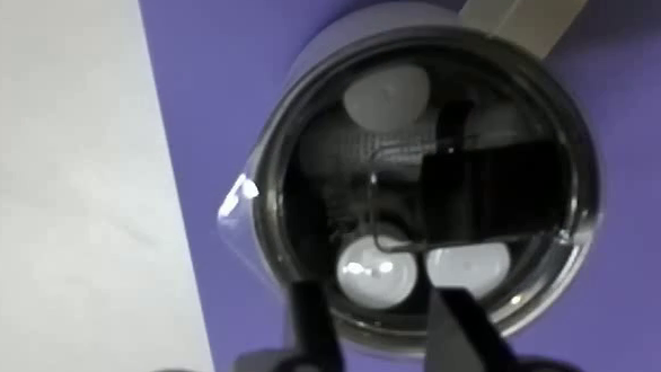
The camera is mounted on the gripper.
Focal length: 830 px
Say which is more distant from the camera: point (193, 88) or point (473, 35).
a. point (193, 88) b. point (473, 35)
a.
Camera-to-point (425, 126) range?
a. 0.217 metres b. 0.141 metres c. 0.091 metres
a.
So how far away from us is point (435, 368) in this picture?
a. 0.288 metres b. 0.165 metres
b.
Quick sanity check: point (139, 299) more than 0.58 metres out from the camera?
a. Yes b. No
b.
